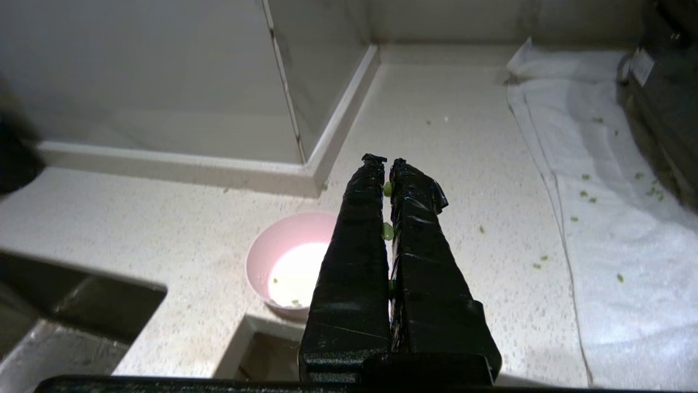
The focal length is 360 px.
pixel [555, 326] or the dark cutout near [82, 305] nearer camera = pixel [555, 326]
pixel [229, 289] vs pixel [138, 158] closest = pixel [229, 289]
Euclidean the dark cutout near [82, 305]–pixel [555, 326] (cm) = 63.1
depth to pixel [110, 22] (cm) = 38.8
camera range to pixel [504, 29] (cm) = 66.8
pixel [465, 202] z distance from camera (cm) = 44.7
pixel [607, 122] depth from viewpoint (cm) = 52.0
